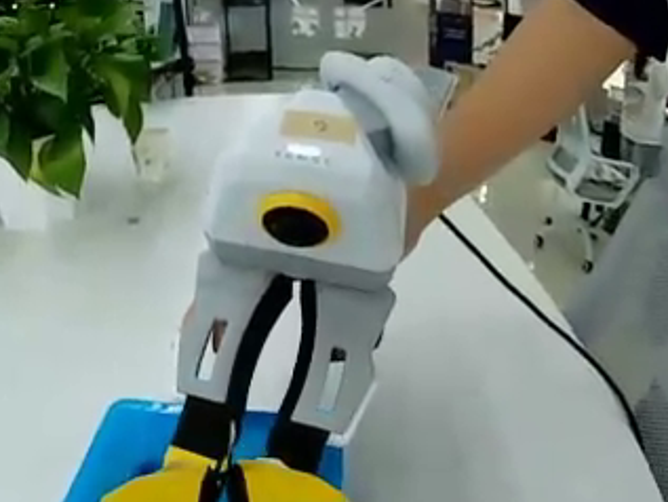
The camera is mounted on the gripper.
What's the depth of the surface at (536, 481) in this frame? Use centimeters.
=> about 23.8 cm
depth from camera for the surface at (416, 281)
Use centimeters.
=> about 44.5 cm
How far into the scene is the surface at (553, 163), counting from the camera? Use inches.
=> about 84.8 in
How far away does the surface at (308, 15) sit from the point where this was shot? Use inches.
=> about 219.7 in
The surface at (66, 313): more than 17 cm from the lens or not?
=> yep
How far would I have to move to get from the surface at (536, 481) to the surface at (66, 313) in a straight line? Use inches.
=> about 16.0 in
